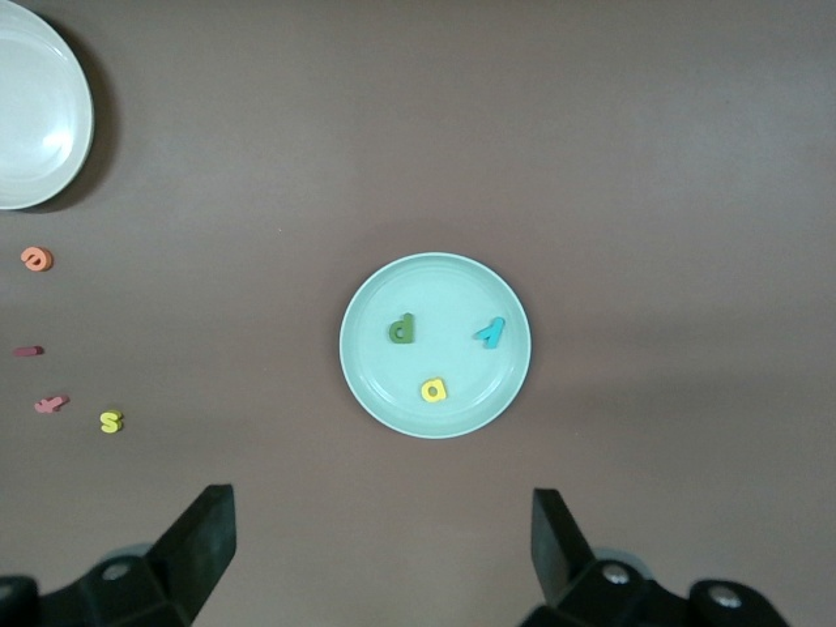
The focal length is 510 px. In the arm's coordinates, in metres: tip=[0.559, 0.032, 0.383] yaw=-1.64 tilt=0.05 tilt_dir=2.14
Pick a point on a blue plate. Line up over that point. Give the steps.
Blue plate: pixel (434, 333)
Going straight down, the gripper lands at: (420, 320)
Offset right in the image ≈ 0.014 m
Offset up in the image ≈ -0.015 m
Image right, in the arm's axes = (cos(yaw), sin(yaw)) = (cos(-1.64), sin(-1.64)) = (-0.069, -0.998)
Image up, in the arm's axes = (-sin(yaw), cos(yaw)) = (0.998, -0.069)
Move = offset right · image right + offset up · image up = 0.014 · (-0.069, -0.998) + (-0.015) · (0.998, -0.069) = (-0.016, -0.013) m
Target = tip + move = (0.559, 0.032) + (-0.016, -0.013) = (0.543, 0.019) m
Length of the move = √((-0.016)² + (-0.013)²) = 0.021 m
Lined up before moving (within 0.02 m)? 0.021 ≥ 0.02, so no
